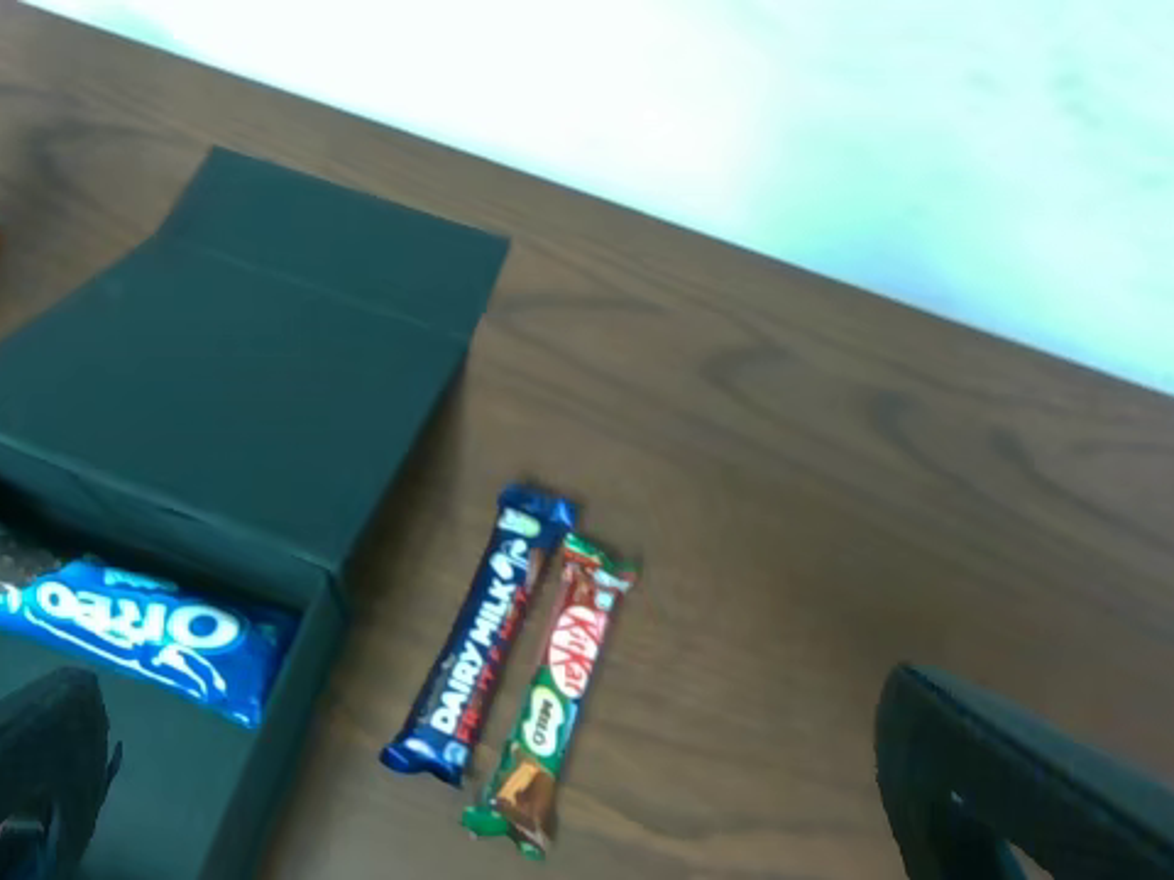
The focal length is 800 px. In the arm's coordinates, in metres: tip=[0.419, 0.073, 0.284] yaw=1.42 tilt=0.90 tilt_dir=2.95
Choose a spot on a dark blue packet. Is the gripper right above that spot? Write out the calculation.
Dark blue packet: at (429, 749)
Where the gripper would land: (445, 806)
Offset right in the picture ≈ -0.008 m
Offset up in the picture ≈ 0.022 m
Picture right, in the arm's axes = (cos(yaw), sin(yaw)) = (cos(1.42), sin(1.42)) = (0.150, 0.989)
Picture up, in the arm's axes = (-sin(yaw), cos(yaw)) = (-0.989, 0.150)
Move = offset right · picture right + offset up · picture up = -0.008 · (0.150, 0.989) + 0.022 · (-0.989, 0.150) = (-0.023, -0.005) m
Goal = tip + move = (0.419, 0.073) + (-0.023, -0.005) = (0.396, 0.068) m
Distance to move = √((-0.023)² + (-0.005)²) = 0.024 m
Lined up (within 0.02 m)? 0.024 ≥ 0.02, so no
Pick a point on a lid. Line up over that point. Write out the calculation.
Lid: at (223, 382)
Where the gripper would land: (445, 806)
Offset right in the picture ≈ -0.113 m
Offset up in the picture ≈ 0.183 m
Picture right, in the arm's axes = (cos(yaw), sin(yaw)) = (cos(1.42), sin(1.42)) = (0.150, 0.989)
Picture up, in the arm's axes = (-sin(yaw), cos(yaw)) = (-0.989, 0.150)
Move = offset right · picture right + offset up · picture up = -0.113 · (0.150, 0.989) + 0.183 · (-0.989, 0.150) = (-0.198, -0.084) m
Goal = tip + move = (0.419, 0.073) + (-0.198, -0.084) = (0.221, -0.011) m
Distance to move = √((-0.198)² + (-0.084)²) = 0.215 m
Lined up before moving (within 0.02 m)? 0.215 ≥ 0.02, so no
